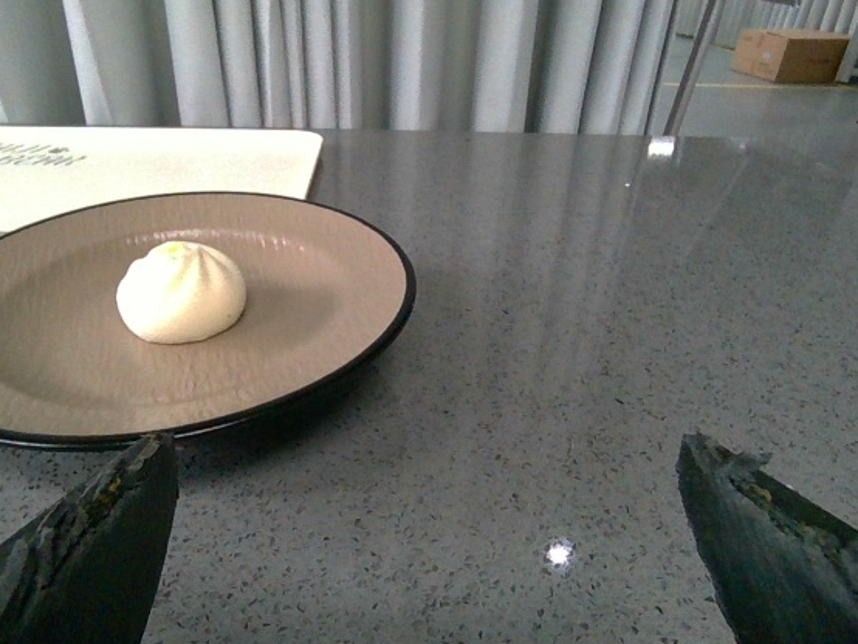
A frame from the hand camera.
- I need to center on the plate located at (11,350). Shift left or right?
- Left.
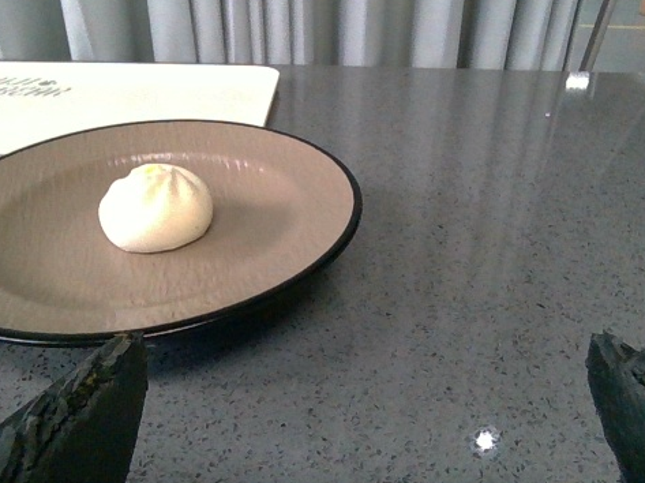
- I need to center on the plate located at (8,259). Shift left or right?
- Left.
